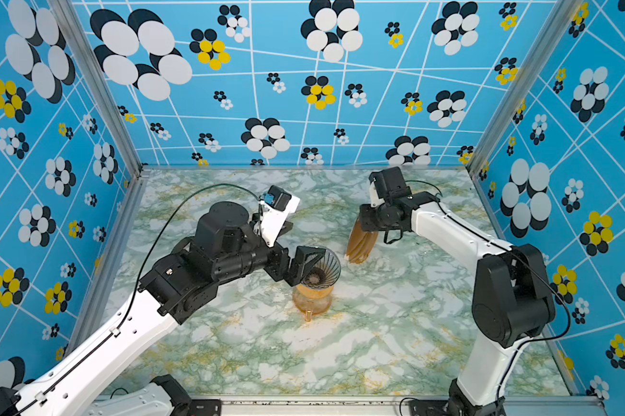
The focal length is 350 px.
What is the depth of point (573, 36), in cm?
84.1
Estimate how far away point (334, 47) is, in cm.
94.5
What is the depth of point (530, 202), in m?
0.992
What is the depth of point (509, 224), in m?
1.080
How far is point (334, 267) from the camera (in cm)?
81.8
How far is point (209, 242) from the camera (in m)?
0.475
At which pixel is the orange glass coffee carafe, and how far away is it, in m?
(313, 306), 0.904 m
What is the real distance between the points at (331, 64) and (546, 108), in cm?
57.8
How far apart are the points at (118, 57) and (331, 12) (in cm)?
58.1
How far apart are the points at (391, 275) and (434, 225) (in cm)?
38.2
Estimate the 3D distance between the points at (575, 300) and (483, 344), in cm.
45.9
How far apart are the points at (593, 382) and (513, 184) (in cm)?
53.1
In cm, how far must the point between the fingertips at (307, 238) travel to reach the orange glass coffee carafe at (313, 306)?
32.5
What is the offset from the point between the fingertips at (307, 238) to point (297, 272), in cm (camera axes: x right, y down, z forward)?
-2.3, 4.4, -9.1
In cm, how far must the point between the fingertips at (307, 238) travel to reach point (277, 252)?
10.7
